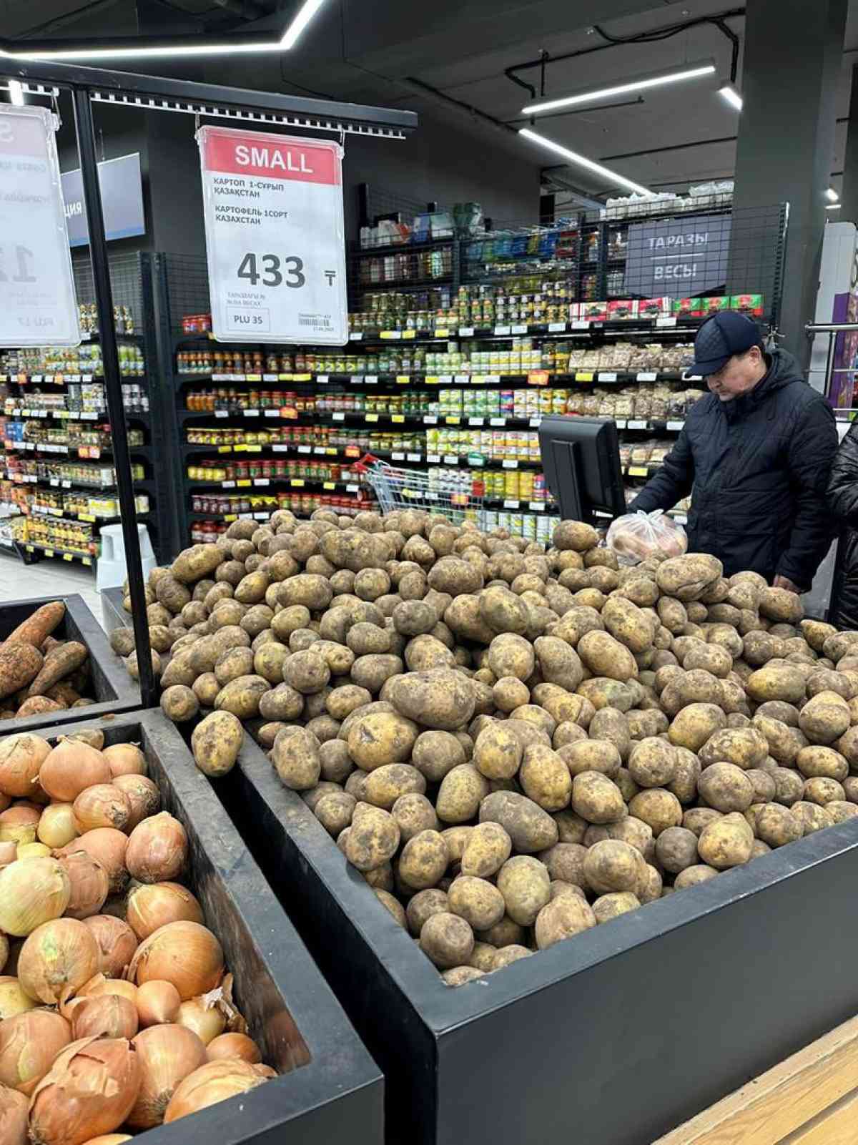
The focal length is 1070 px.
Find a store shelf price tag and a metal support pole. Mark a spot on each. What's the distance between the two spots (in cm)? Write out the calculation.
Store shelf price tag: pixel (274, 236), depth ~ 164.6 cm
Metal support pole: pixel (114, 390), depth ~ 146.8 cm
Difference across the image ~ 32.9 cm
Depth difference = 164.6 - 146.8 = 17.8 cm
Distance = sqrt(difference across the image**2 + depth difference**2) = sqrt(32.9**2 + 17.8**2) = 37.4 cm
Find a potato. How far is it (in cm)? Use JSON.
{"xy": [520, 821], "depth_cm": 122.2}
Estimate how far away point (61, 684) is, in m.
1.867
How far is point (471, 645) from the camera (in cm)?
159.4
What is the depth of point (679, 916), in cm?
107.7
